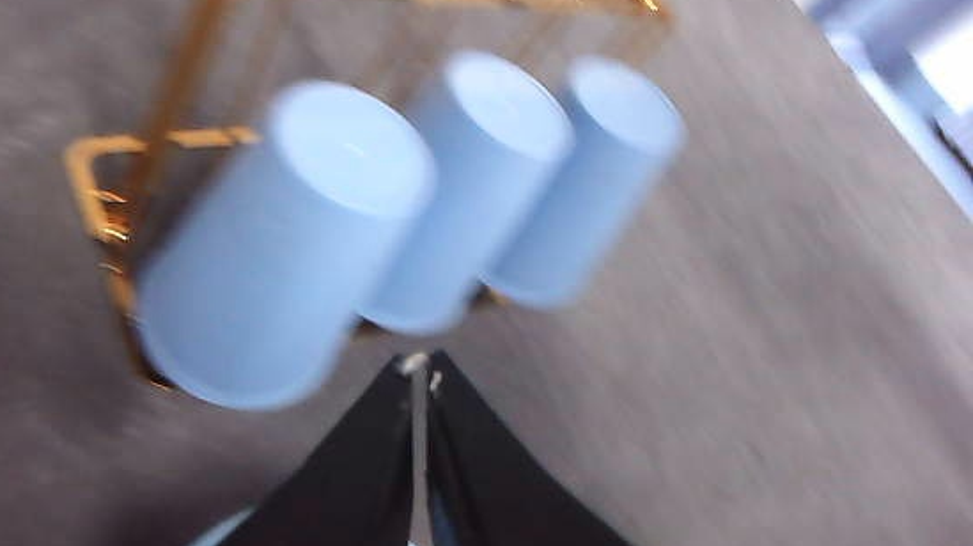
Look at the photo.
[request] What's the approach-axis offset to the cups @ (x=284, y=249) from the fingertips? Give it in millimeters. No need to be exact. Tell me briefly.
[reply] Roughly 127 mm.
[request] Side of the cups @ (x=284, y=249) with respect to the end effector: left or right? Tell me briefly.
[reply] Left!
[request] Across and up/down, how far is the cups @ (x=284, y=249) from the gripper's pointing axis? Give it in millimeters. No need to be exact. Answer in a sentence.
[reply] The gripper should go 44 mm to the left and 37 mm down.
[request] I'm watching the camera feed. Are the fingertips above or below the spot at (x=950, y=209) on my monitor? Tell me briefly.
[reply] In the image, the fingertips are below the spot at (x=950, y=209).
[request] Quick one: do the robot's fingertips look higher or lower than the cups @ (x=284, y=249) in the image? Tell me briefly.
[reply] The robot's fingertips are lower in the image.
